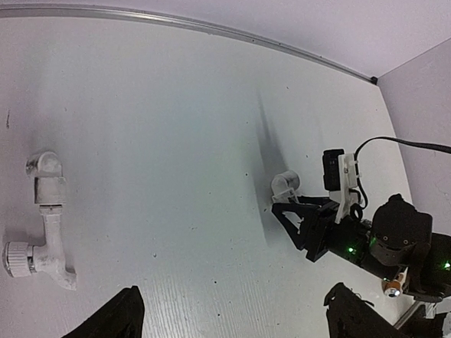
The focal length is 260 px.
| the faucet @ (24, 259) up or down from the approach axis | down |
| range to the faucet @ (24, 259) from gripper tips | 0.254 m |
